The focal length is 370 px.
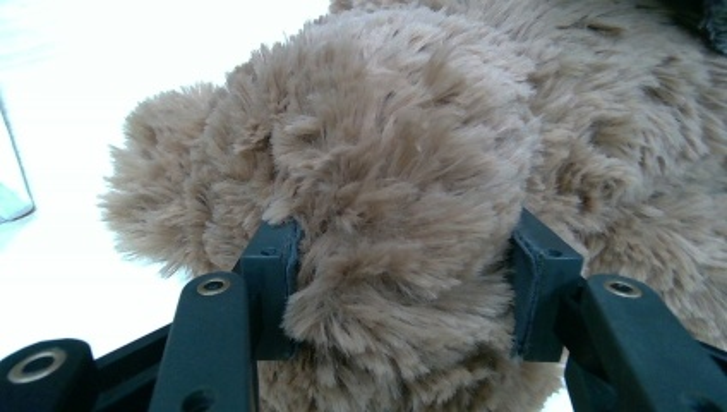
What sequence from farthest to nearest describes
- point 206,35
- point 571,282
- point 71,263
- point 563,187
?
point 206,35 → point 71,263 → point 563,187 → point 571,282

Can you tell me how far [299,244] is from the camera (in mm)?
82

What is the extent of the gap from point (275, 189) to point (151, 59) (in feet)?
0.721

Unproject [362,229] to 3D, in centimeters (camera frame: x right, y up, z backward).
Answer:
(0.0, -0.5, -8.0)

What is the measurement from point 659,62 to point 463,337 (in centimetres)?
11.0

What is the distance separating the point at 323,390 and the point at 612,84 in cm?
11.8

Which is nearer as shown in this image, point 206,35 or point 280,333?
point 280,333

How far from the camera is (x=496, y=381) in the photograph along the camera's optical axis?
0.268 feet

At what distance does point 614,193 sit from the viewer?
4.01 inches

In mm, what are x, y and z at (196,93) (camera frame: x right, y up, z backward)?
(-49, 33, -108)

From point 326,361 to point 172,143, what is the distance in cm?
7.1

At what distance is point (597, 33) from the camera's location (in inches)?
4.82

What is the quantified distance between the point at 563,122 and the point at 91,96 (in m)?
0.258

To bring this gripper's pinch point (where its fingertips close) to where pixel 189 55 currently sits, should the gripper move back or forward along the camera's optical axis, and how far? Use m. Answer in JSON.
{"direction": "forward", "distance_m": 0.135}

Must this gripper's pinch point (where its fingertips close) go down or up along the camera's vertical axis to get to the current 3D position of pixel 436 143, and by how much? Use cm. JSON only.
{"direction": "up", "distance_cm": 2.2}

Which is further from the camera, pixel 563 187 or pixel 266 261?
pixel 563 187

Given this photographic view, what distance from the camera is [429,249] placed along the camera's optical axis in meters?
0.079

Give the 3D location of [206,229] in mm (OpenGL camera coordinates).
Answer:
(-40, -6, -94)

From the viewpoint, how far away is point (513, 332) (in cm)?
8.0

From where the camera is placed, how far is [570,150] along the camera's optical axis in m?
0.101

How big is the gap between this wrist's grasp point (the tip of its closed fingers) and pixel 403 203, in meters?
0.033

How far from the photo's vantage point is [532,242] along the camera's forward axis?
0.078 meters

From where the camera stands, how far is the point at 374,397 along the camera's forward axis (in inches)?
3.13

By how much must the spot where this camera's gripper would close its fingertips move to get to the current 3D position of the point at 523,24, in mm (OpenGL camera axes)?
(42, 66, -6)

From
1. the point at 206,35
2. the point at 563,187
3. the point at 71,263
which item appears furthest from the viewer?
the point at 206,35

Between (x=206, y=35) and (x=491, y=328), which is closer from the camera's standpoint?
(x=491, y=328)

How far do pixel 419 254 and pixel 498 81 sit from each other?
47 millimetres
